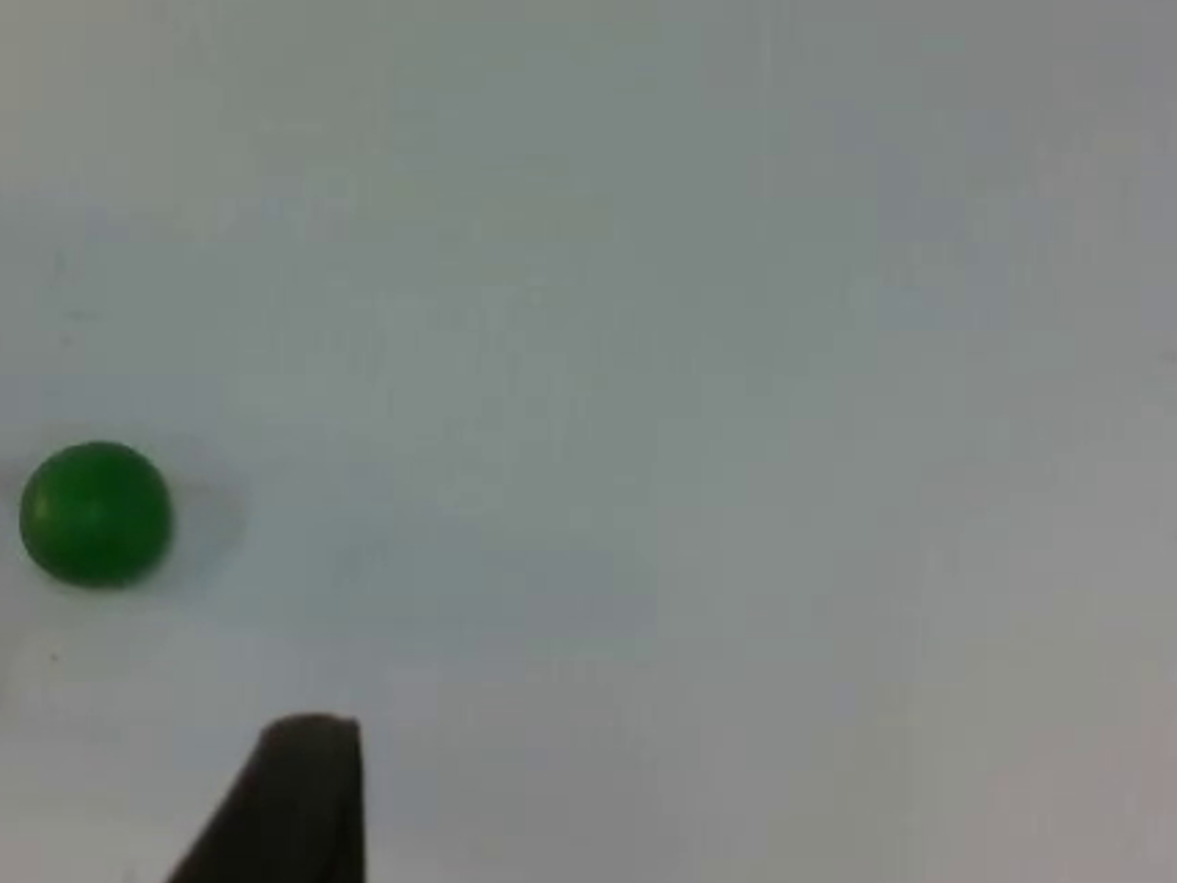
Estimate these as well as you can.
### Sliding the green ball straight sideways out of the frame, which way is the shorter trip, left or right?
left

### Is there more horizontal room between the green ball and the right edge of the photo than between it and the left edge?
yes

